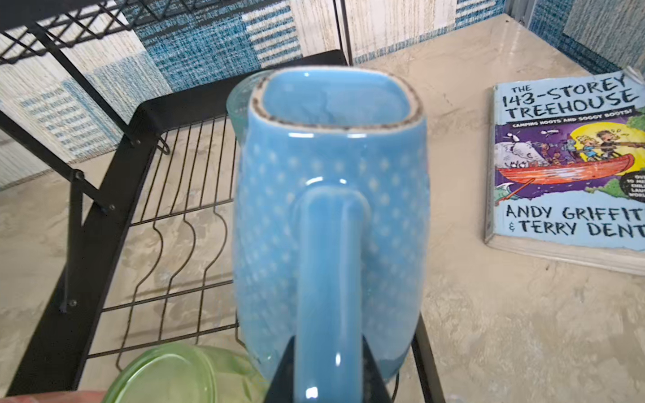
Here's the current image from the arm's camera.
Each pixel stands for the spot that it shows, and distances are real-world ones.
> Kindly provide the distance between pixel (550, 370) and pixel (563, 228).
about 10.1 cm
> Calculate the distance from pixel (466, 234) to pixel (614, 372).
about 12.8 cm
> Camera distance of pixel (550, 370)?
about 22.0 cm
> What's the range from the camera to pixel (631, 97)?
about 28.6 cm
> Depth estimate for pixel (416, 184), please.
about 9.4 cm
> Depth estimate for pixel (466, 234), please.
about 28.4 cm
